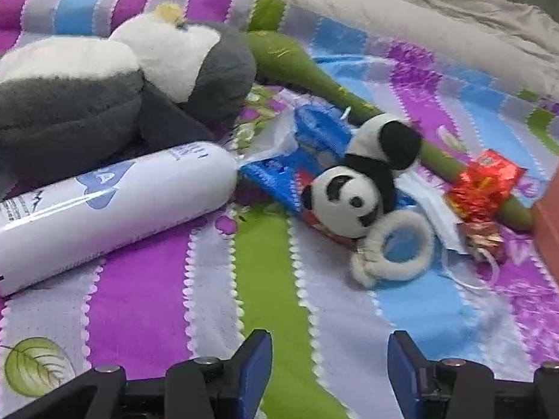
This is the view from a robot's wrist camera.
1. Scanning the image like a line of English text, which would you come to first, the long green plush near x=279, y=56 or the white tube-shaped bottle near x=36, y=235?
the white tube-shaped bottle
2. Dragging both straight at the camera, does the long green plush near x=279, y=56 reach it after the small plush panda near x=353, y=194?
yes
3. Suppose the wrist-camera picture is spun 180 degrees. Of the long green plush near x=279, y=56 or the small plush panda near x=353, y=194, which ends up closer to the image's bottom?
the long green plush
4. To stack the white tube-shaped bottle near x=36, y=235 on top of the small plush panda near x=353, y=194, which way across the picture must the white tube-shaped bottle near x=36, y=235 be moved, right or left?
right
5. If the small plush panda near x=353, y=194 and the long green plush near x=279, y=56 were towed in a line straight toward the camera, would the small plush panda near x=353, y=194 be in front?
yes
